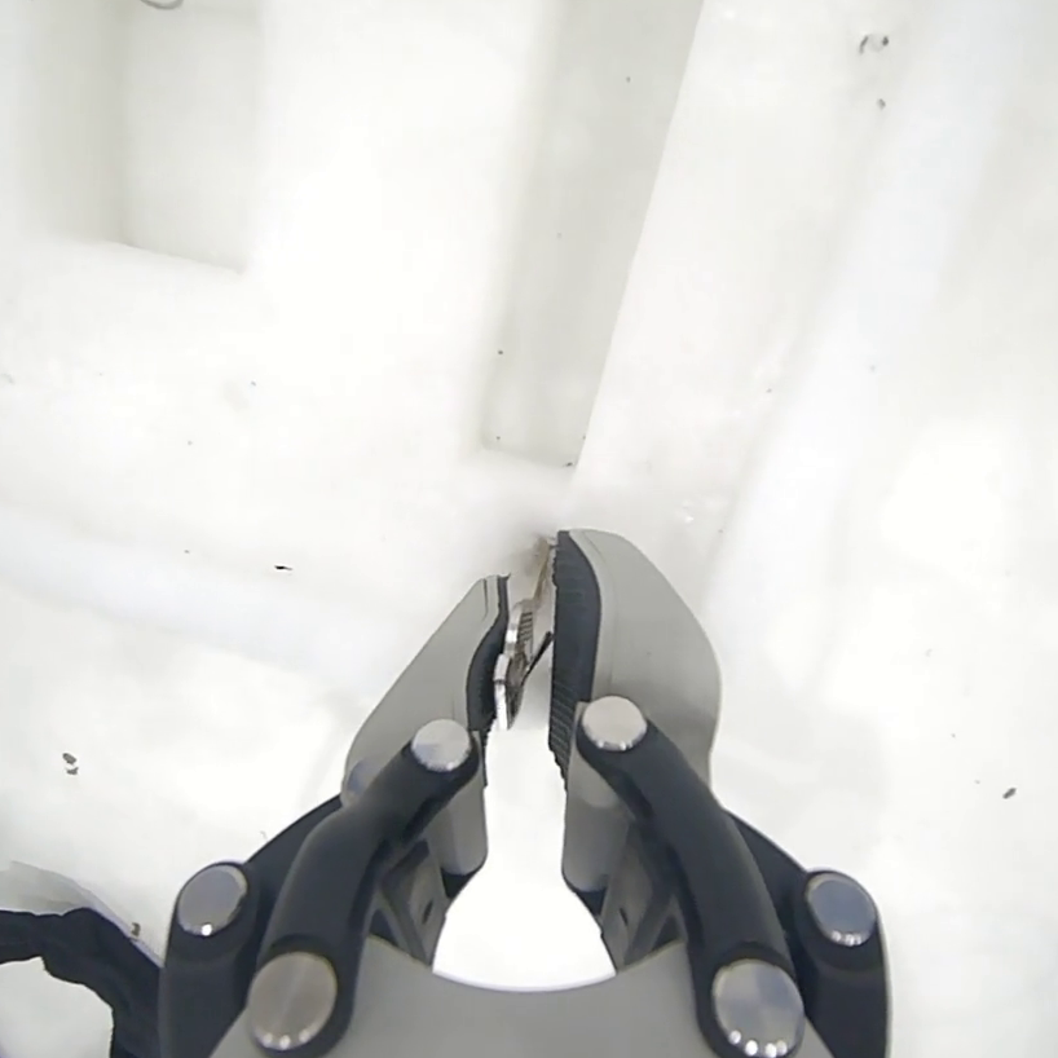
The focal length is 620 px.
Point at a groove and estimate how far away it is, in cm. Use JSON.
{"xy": [534, 345], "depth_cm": 12.6}
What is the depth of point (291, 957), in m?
0.059
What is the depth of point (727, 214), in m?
0.110
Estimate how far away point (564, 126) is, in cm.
11.0
